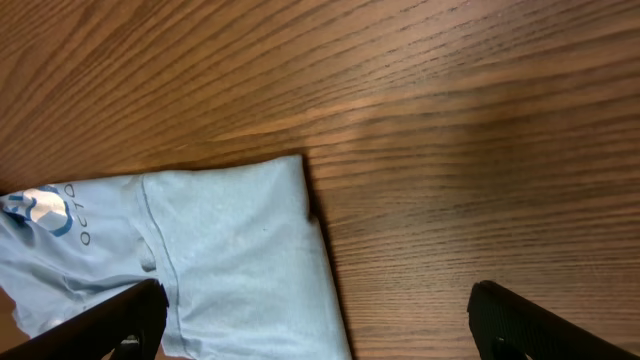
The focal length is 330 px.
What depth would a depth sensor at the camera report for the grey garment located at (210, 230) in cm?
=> Approximately 24.8 cm
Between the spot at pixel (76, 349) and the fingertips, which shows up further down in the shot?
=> The spot at pixel (76, 349)
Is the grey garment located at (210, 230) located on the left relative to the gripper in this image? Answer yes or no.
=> Yes
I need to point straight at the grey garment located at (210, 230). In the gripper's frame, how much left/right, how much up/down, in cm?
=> Left: 8.2 cm; down: 6.8 cm
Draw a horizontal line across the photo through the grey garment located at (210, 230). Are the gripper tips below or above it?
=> Below
